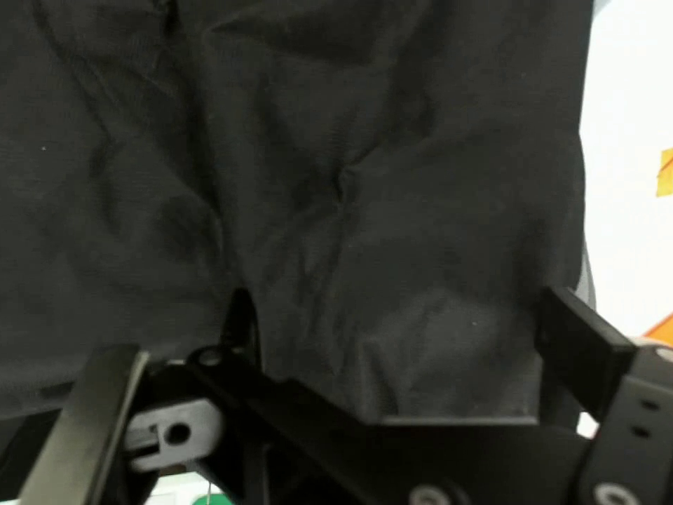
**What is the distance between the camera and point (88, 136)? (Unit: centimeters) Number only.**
22.0

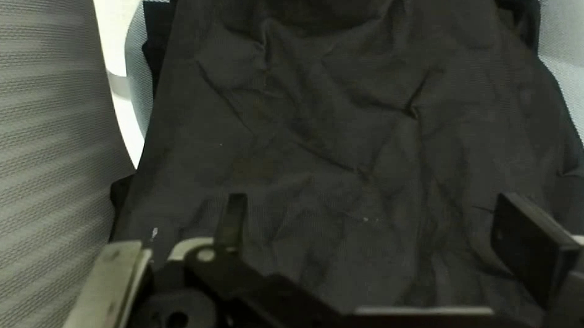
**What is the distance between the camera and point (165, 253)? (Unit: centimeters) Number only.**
25.0

